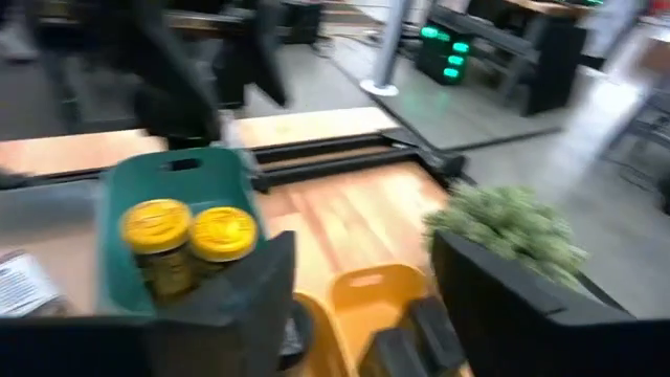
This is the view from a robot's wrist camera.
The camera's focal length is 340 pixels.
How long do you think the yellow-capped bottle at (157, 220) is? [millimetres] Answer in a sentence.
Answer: It's 86 millimeters long.
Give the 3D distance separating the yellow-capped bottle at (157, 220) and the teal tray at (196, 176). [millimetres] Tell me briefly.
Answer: Roughly 150 millimeters in a straight line.
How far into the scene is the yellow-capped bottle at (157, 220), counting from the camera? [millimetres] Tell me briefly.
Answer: About 278 millimeters from the camera.
